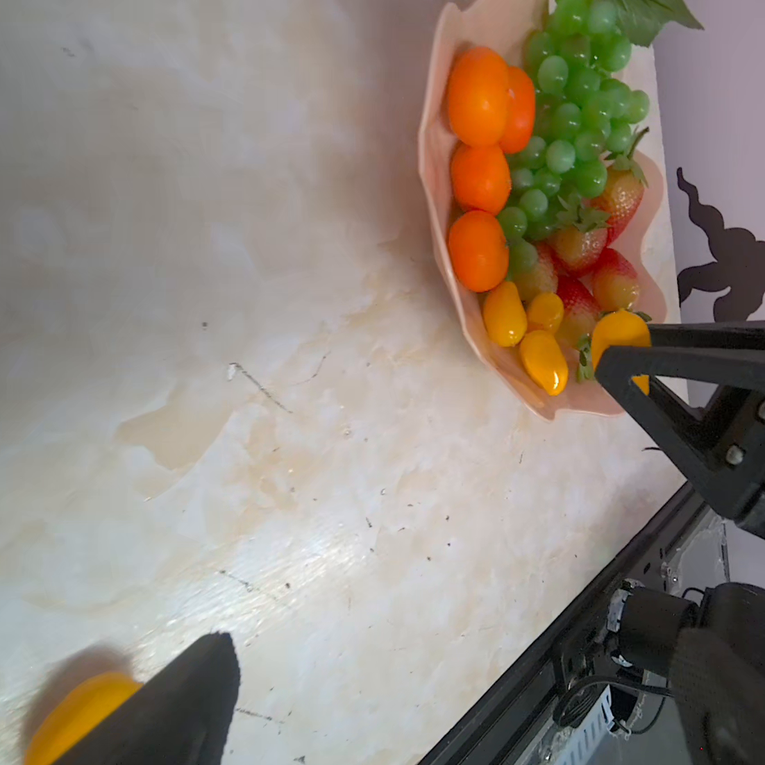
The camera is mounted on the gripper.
* **lateral correction for the red strawberry at (612, 275):** Right
* **offset from gripper axis to the fruit bowl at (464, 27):** 1 cm right and 14 cm up
* **forward reach from the gripper tips to the red strawberry at (612, 275):** 26 cm
